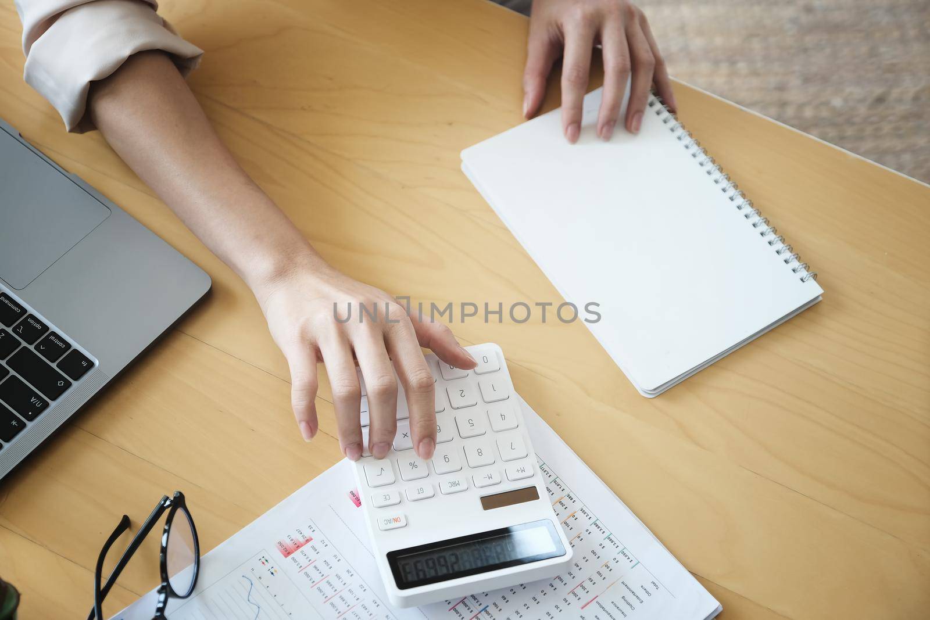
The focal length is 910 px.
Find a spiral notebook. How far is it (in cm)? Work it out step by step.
Position in the image: (643, 239)
Edges: (489, 139), (771, 328)
Size in the image = sqrt((771 - 489)^2 + (328 - 139)^2) = 339 px
Real size ≈ 23.3 cm
Distance = focal length * real size / size in the image = 910 * 23.3 / 339 = 62.5 cm
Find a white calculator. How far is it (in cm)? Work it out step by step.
Position in the image: (461, 494)
Edges: (450, 597), (478, 346)
Size in the image = sqrt((478 - 450)^2 + (597 - 346)^2) = 253 px
Real size ≈ 15.0 cm
Distance = focal length * real size / size in the image = 910 * 15.0 / 253 = 54.0 cm
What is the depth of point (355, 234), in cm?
63.6
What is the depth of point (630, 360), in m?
0.590
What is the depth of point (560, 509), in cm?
55.6
